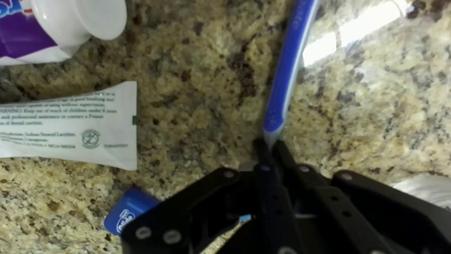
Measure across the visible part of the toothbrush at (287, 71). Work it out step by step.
True span ≈ 1.2 cm
Edges: (276, 68), (297, 74)
Span in pixels = √((297 − 276)² + (74 − 68)²) = 22 px
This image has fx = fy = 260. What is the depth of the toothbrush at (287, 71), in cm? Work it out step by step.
Depth = focal length × true span ÷ span in pixels = 260 × 1.2 ÷ 22 = 14.2 cm
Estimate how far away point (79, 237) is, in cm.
22.4
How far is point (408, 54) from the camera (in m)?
0.141
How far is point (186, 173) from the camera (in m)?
0.187
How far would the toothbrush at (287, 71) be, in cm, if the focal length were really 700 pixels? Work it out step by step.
Depth = focal length × true span ÷ span in pixels = 700 × 1.2 ÷ 22 = 38.2 cm
